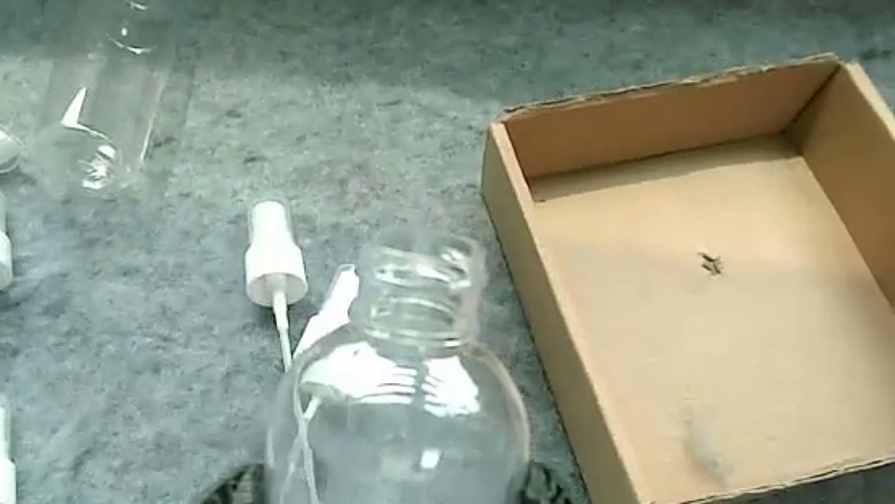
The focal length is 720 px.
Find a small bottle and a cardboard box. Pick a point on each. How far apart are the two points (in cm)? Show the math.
Small bottle: at (110, 73), depth ≈ 33.8 cm
Cardboard box: at (696, 226), depth ≈ 31.1 cm
Offset in the image plane ≈ 27.2 cm
Depth offset = 33.8 − 31.1 = 2.7 cm
Straight-line distance = √(offset in the image plane² + depth offset²) = √(27.2² + 2.7²) = 27.3 cm
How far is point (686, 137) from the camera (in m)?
0.321
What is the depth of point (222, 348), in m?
0.281
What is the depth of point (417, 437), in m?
0.116
